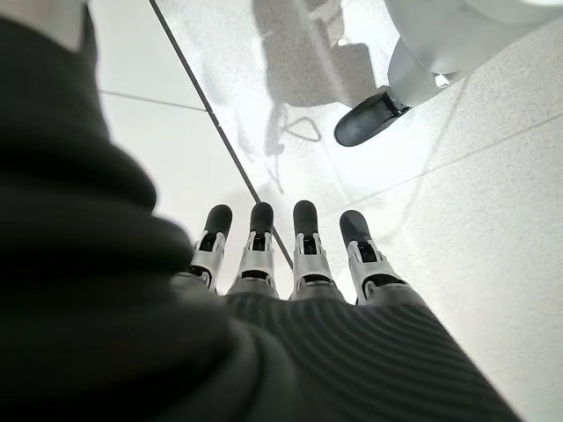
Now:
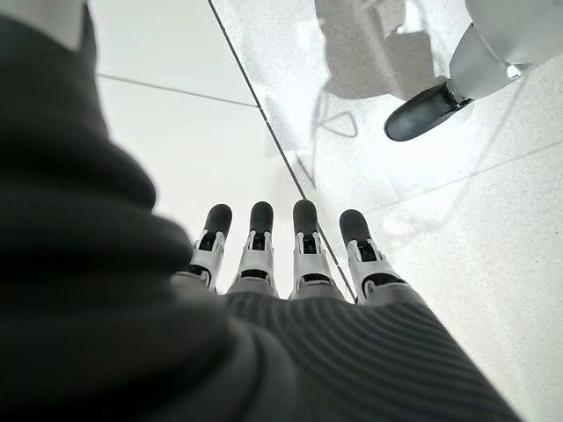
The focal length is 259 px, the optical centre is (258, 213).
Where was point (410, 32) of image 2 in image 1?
[351, 44]
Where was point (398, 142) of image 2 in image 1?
[347, 148]
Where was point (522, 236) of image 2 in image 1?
[461, 234]
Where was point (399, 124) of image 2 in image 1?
[348, 130]
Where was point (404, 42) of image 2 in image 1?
[348, 51]
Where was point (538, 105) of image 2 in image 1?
[472, 111]
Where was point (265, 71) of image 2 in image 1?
[215, 74]
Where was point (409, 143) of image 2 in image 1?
[357, 148]
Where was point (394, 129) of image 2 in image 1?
[343, 135]
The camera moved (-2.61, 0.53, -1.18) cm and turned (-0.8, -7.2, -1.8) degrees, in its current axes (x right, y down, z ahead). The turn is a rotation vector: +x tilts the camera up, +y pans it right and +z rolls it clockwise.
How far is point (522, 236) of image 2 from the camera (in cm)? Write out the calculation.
Same point in image 1: (461, 234)
Lens distortion: small
Corrected for the turn = (461, 234) rotated by (0.8, 7.2, 1.8) degrees = (518, 240)
Disparity in x = 518 − 522 = -4 px, too small to triangulate
Depth by eye ≈ 47.0 cm
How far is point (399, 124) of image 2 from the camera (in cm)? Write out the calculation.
Same point in image 1: (348, 130)
Lens distortion: small
Corrected for the turn = (348, 130) rotated by (0.8, 7.2, 1.8) degrees = (390, 125)
Disparity in x = 390 − 399 = -9 px, too small to triangulate
Depth by eye ≈ 46.6 cm
